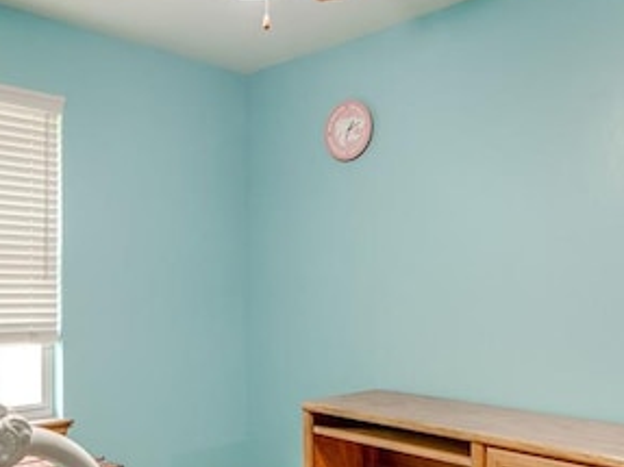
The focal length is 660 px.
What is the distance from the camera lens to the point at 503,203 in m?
2.80

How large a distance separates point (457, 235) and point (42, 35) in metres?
2.03

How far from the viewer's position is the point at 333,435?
2666 mm

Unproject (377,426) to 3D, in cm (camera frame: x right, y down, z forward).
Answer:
(26, 80, 271)

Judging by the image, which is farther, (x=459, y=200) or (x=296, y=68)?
(x=296, y=68)

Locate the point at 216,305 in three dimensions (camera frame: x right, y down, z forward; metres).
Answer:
(-0.53, 0.40, 3.59)

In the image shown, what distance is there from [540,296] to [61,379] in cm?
208

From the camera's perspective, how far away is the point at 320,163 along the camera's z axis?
3.44m

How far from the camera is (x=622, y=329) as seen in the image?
96.5 inches

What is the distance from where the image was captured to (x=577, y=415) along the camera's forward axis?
2515mm

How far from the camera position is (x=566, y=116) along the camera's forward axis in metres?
2.65

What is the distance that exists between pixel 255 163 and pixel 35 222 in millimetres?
1324

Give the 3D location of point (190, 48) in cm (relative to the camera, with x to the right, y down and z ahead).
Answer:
(-63, -92, 340)

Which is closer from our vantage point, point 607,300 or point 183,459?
point 607,300

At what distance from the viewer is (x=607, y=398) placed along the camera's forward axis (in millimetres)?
2460

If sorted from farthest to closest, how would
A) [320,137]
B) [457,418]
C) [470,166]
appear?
[320,137], [470,166], [457,418]

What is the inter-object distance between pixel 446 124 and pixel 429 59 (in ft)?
1.02

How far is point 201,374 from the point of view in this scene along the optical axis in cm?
347

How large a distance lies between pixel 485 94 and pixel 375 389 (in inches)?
54.7

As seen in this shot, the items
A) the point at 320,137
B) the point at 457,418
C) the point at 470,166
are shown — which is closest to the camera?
the point at 457,418

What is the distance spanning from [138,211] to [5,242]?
27.1 inches

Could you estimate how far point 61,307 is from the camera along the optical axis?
2931mm

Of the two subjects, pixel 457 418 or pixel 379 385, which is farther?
pixel 379 385
